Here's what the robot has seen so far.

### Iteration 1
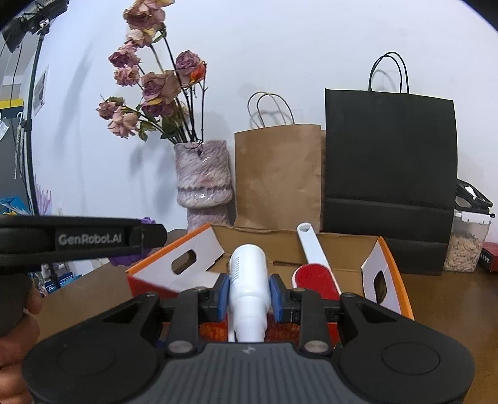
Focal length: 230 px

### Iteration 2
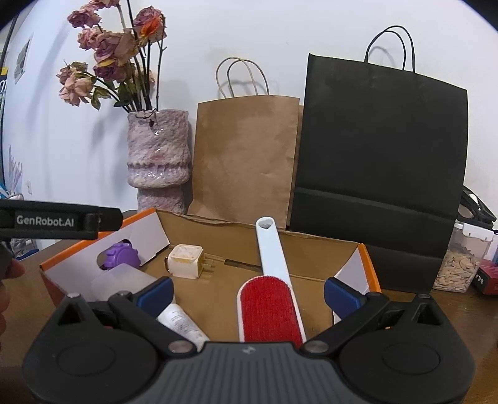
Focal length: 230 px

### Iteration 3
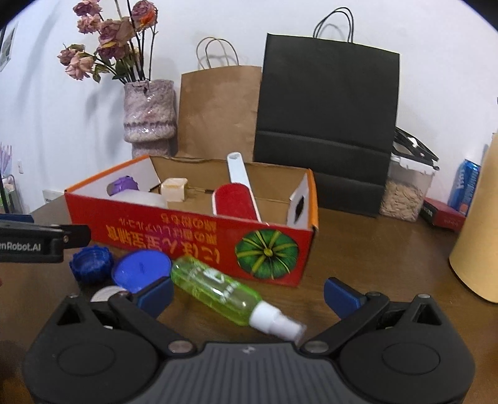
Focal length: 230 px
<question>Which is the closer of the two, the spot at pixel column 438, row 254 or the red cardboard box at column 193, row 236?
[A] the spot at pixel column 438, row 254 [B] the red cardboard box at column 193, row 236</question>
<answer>[B] the red cardboard box at column 193, row 236</answer>
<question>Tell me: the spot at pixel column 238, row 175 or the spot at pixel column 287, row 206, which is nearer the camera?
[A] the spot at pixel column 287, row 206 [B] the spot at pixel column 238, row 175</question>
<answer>[B] the spot at pixel column 238, row 175</answer>
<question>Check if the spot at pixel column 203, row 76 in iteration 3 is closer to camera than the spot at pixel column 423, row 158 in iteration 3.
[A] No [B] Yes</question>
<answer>[A] No</answer>
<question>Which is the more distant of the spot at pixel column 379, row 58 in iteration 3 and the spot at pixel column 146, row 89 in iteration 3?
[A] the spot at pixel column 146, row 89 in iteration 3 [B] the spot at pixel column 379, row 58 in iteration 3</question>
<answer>[A] the spot at pixel column 146, row 89 in iteration 3</answer>
